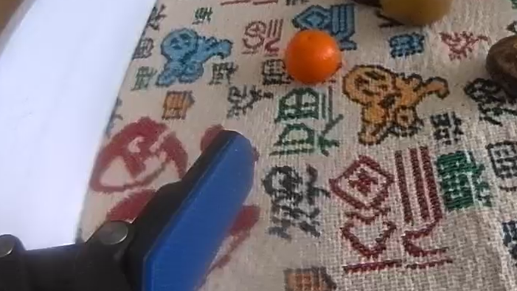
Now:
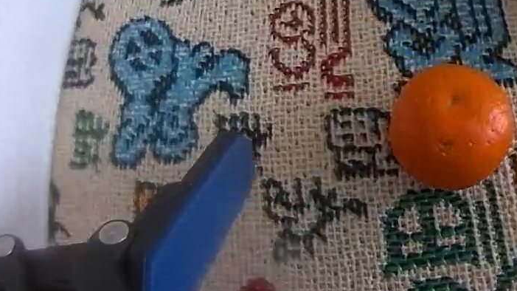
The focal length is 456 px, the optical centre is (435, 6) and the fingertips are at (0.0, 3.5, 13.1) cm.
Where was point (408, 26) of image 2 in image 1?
[307, 29]
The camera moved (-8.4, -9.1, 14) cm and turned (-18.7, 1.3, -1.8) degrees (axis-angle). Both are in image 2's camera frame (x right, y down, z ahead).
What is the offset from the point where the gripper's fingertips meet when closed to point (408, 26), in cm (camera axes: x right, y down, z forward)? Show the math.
Same point in image 1: (307, 29)
Lens distortion: small
With the camera's turn undone = (307, 29) rotated by (18.7, -1.3, 1.8) degrees = (292, -128)
Shift in y = -128 - 26 = -154 px
Pixels from centre = -128 - 6 = -134 px
Depth = (focal length * move down - pixels from centre * move ahead) / shift = (456 * (-9.1) - (-134) * 14) / (-154) = (-4149.6 - (-1876)) / (-154) = -2273.6 / (-154) = 14.8 cm
Right of the camera = (x - centre x) * depth / focal length = (408 - 435) * 14.8 / 456 = -0.9 cm
Down from the camera = (y - centre y) * depth / focal length = (26 - 6) * 14.8 / 456 = 0.6 cm
Offset = (right, down, depth) - fingertips = (-0.9, 0.6, 14.8) - (0.0, 3.5, 13.1) = (-0.9, -2.9, 1.7) cm
Is that point where the fingertips would close? no
